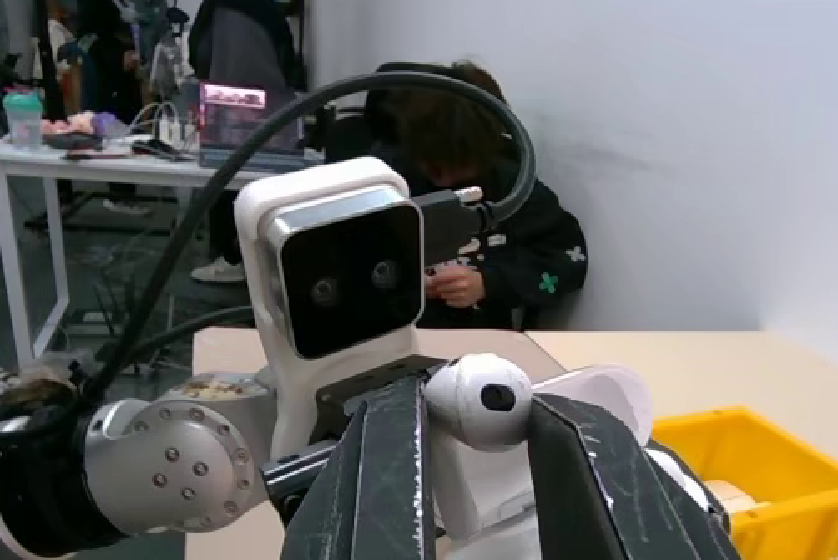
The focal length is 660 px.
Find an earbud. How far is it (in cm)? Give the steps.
Position in the image: (479, 397)
Opposite edges: (478, 355), (478, 448)
Size in pixels = 448 - 355 = 93 px
Real size ≈ 1.4 cm
Depth = focal length · real size / size in pixels = 660 · 1.4 / 93 = 9.9 cm
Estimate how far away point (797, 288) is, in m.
0.873
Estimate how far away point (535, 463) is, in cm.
9.4
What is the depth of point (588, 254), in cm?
135.8
